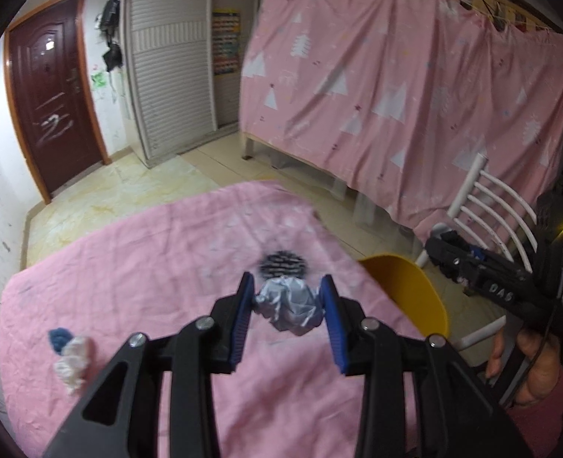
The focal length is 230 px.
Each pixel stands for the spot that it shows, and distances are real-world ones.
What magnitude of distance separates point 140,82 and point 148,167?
0.783 m

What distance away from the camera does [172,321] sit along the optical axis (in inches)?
7.79

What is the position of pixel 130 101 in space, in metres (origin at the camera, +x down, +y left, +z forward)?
(-0.991, 1.181, 1.292)

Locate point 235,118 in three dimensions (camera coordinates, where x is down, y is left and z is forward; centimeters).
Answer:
(-118.3, 50.6, 223.9)

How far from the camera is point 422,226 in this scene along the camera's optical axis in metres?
0.190

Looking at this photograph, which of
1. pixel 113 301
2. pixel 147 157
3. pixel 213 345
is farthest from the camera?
pixel 147 157

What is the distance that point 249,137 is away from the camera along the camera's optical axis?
1675 mm

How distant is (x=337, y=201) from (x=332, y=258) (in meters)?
1.292

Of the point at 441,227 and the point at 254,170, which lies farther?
the point at 254,170

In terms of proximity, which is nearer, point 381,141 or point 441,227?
point 441,227

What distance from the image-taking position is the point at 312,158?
1371mm

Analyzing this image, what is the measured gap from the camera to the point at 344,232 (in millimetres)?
1335

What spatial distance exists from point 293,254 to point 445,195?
1.072 m

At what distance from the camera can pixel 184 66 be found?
1436mm

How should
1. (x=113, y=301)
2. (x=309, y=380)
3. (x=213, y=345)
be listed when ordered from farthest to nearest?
(x=113, y=301), (x=309, y=380), (x=213, y=345)

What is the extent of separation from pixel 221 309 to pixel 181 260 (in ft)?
0.600

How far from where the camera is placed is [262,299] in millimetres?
103

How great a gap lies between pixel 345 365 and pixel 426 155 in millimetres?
1184

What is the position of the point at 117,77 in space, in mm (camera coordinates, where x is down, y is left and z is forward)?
(-1272, 1406, 1238)

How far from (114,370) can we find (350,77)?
4.465 feet

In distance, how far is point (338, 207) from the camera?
4.849 feet

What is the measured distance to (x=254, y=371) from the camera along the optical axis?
0.164 m

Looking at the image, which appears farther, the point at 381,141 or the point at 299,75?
the point at 299,75
